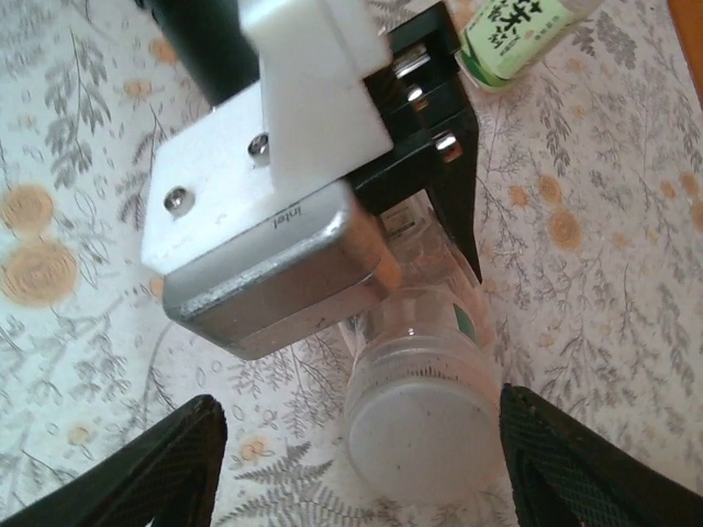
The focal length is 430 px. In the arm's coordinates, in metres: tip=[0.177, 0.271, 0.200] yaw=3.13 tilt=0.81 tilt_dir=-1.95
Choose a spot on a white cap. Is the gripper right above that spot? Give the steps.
White cap: pixel (423, 434)
Going straight down, the gripper lands at: (357, 410)
Offset right in the image: about 0.015 m
Offset up in the image: about -0.006 m
Image right, in the arm's axes = (cos(yaw), sin(yaw)) = (cos(3.13), sin(3.13)) = (-1.000, 0.012)
Image up, in the arm's axes = (-sin(yaw), cos(yaw)) = (-0.012, -1.000)
Move = offset right * image right + offset up * image up = 0.015 * (-1.000, 0.012) + (-0.006) * (-0.012, -1.000) = (-0.015, 0.006) m
New position = tip + move = (0.177, 0.271) + (-0.015, 0.006) = (0.162, 0.277) m
Length of the move = sqrt((-0.015)^2 + 0.006^2) = 0.016 m
Lined up (within 0.02 m)? 0.016 < 0.02, so yes
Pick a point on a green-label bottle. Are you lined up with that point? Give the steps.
Green-label bottle: pixel (517, 33)
Going straight down, the gripper lands at: (357, 410)
Offset right in the image: about 0.162 m
Offset up in the image: about 0.249 m
Image right, in the arm's axes = (cos(yaw), sin(yaw)) = (cos(3.13), sin(3.13)) = (-1.000, 0.012)
Image up, in the arm's axes = (-sin(yaw), cos(yaw)) = (-0.012, -1.000)
Move = offset right * image right + offset up * image up = 0.162 * (-1.000, 0.012) + 0.249 * (-0.012, -1.000) = (-0.165, -0.247) m
New position = tip + move = (0.177, 0.271) + (-0.165, -0.247) = (0.012, 0.024) m
Length of the move = sqrt((-0.165)^2 + (-0.247)^2) = 0.297 m
Lined up (within 0.02 m)? 0.297 >= 0.02, so no
